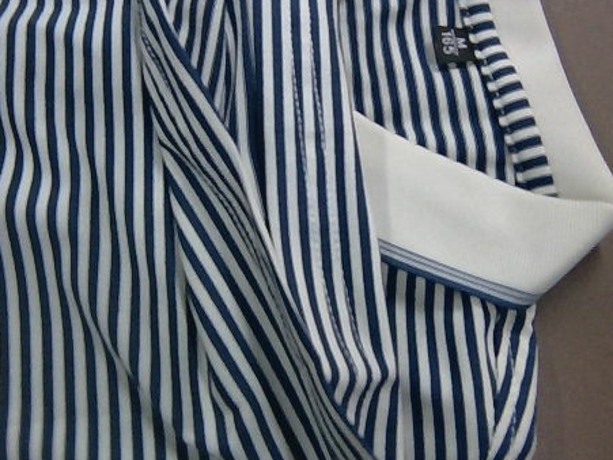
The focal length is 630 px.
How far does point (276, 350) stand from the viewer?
186mm

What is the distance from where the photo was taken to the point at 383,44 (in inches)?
8.80

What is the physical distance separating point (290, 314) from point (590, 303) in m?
0.10

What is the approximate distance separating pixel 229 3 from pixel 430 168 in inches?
3.55

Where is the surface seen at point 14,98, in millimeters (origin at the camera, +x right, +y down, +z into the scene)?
(-96, -43, 202)

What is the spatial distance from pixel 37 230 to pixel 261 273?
7.1cm

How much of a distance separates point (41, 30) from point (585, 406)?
21.8 cm

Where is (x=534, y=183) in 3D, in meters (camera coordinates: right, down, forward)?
(0.075, -0.015, 0.209)

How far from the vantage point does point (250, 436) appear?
0.18 m

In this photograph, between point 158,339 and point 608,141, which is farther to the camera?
point 608,141

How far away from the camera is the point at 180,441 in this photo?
18.7 cm

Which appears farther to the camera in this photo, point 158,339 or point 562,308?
point 562,308

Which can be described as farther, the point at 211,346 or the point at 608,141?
the point at 608,141

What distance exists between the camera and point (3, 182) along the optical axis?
0.20m

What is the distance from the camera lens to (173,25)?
7.93 inches

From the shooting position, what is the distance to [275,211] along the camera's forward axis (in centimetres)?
18.9

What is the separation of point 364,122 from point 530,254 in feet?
0.22

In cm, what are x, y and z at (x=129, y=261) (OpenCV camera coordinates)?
(-5.5, 1.0, 19.5)

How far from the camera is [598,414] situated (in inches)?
8.01

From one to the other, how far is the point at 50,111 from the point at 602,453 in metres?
0.21

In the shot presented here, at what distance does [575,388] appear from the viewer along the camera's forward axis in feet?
0.67
